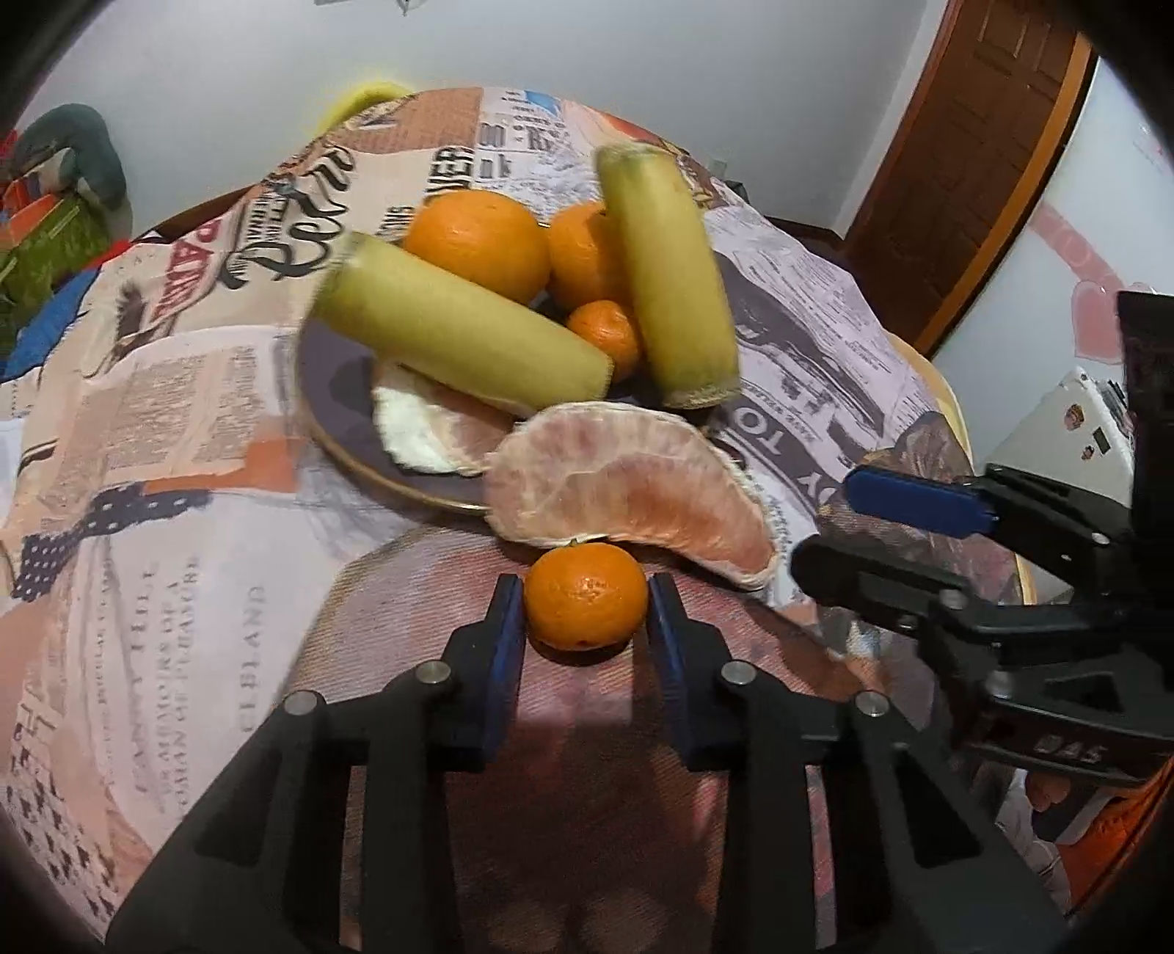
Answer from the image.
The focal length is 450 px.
the pale pink pomelo segment at (593, 468) width, estimated: 0.040 m.
range to the plate at (336, 369): 0.158 m.
camera depth of the pale pink pomelo segment at (593, 468): 0.130 m.
